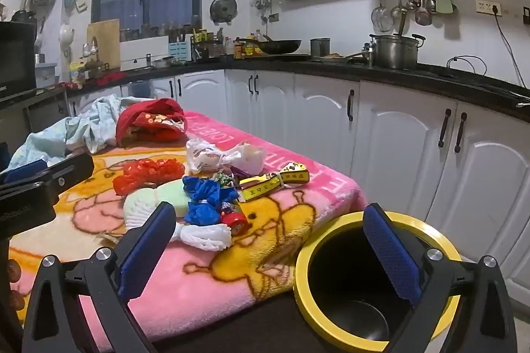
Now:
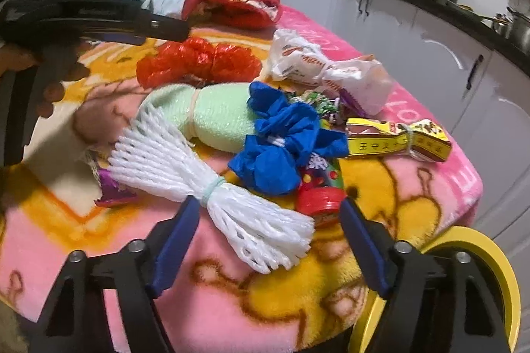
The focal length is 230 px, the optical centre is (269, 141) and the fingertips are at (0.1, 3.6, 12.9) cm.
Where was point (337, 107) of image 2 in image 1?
[233, 177]
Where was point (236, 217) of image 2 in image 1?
[194, 234]
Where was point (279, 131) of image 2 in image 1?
[202, 196]
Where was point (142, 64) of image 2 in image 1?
[117, 180]
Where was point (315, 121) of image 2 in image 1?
[217, 186]
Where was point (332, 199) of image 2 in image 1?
[236, 217]
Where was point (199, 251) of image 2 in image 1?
[183, 260]
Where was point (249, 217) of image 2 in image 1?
[200, 231]
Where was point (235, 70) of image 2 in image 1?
[171, 173]
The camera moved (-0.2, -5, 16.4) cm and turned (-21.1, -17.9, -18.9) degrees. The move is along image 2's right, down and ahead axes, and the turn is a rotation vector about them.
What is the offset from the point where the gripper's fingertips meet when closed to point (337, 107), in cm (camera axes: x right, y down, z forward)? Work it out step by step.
Same point in image 1: (233, 177)
Lens distortion: too large to triangulate
Depth by eye ≈ 21.4 cm
Right of the camera ≈ 6.6 cm
Down from the camera ≈ -3.3 cm
Offset = (right, down, depth) − fingertips = (6.6, -3.3, 21.4) − (0.1, 3.6, 12.9) = (6.5, -6.9, 8.5) cm
Between the fingers? no
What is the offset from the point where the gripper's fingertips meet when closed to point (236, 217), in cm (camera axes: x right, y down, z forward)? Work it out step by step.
Same point in image 1: (194, 234)
Lens distortion: too large to triangulate
Depth by eye ≈ 12.0 cm
Right of the camera ≈ -1.8 cm
Down from the camera ≈ 4.1 cm
Offset = (right, down, depth) − fingertips = (-1.8, 4.1, 12.0) − (0.1, 3.6, 12.9) = (-1.9, 0.5, -0.9) cm
Between the fingers? yes
